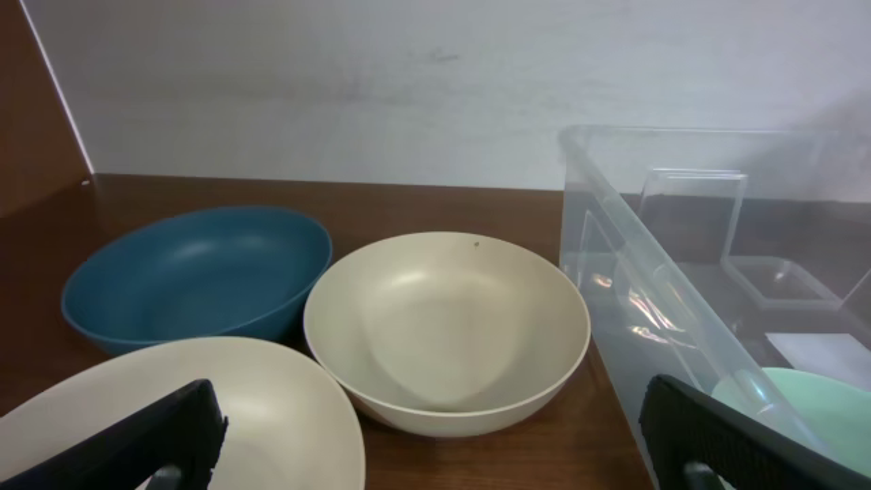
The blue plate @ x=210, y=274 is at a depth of 16.8 inches.
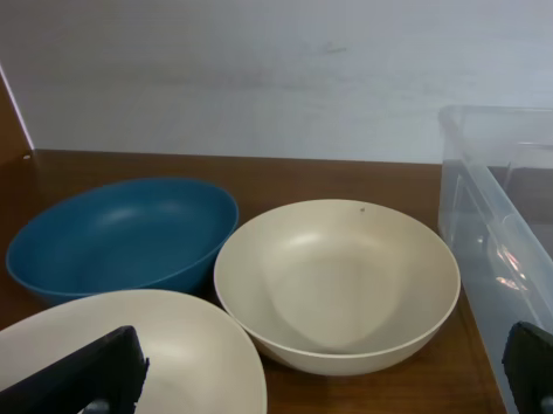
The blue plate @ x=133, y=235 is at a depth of 16.8 inches.
